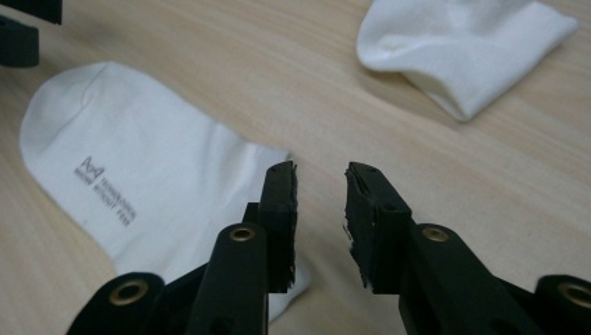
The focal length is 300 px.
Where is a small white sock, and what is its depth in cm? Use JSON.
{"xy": [148, 170], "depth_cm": 15.3}
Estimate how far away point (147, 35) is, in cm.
20.5
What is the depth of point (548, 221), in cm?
12.4
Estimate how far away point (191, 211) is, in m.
0.14
